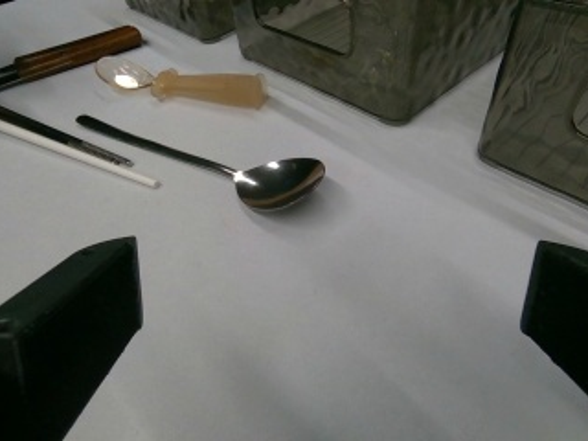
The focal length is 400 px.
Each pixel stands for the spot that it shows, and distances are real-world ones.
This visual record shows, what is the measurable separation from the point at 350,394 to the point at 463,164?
0.129 meters

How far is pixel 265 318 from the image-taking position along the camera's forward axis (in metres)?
0.152

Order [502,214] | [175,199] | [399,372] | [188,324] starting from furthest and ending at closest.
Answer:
1. [175,199]
2. [502,214]
3. [188,324]
4. [399,372]

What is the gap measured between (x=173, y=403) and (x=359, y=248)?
9.2 centimetres

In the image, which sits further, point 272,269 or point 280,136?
point 280,136

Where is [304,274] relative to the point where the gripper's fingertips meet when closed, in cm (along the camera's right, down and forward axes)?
(-0.4, 1.6, 5.2)

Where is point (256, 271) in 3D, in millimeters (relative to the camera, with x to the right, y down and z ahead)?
(-16, 21, 168)

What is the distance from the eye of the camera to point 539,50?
0.155m

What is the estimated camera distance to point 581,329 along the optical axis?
0.241ft

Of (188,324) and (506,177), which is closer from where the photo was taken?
(188,324)

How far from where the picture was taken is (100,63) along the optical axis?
299 mm

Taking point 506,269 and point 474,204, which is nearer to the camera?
point 506,269

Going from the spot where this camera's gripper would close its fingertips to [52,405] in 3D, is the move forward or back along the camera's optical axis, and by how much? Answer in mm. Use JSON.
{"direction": "back", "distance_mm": 52}

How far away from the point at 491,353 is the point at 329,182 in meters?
0.103

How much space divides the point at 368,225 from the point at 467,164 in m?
0.065

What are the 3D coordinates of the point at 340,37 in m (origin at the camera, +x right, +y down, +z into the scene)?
(0.034, -0.133, 0.290)

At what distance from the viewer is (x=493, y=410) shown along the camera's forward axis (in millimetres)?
122

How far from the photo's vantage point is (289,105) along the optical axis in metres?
0.249

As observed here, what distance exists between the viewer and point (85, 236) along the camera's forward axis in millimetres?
192

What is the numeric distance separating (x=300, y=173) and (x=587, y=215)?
0.413ft

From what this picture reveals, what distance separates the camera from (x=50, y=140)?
247 mm

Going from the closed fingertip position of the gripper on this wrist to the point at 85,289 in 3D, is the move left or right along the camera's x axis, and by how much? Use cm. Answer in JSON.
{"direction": "left", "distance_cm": 4.4}

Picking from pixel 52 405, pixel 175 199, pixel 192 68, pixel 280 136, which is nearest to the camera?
pixel 52 405

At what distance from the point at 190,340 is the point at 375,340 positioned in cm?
6.8

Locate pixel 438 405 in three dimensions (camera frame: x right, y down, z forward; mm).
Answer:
(45, 58, 126)

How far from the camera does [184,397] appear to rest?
0.443 ft

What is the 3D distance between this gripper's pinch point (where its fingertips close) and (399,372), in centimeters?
5.7
